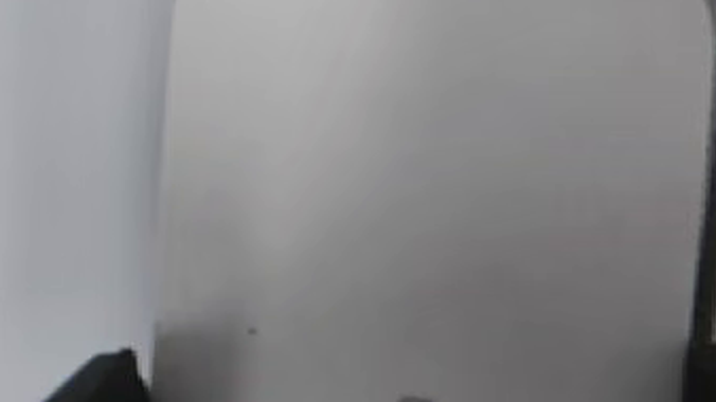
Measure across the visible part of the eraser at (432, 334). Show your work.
Real span ≈ 5.8 cm
Edges: (157, 317), (683, 351)
Span in pixels = √((683 − 157)² + (351 − 317)²) = 527 px
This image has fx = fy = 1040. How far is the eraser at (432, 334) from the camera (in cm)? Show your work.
Distance from the camera = focal length × real span ÷ span in pixels = 1040 × 5.8 ÷ 527 = 11.4 cm
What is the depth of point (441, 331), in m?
0.113
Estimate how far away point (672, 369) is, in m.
0.115
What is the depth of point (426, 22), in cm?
11.3
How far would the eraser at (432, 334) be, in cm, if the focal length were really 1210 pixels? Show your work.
Distance from the camera = focal length × real span ÷ span in pixels = 1210 × 5.8 ÷ 527 = 13.3 cm
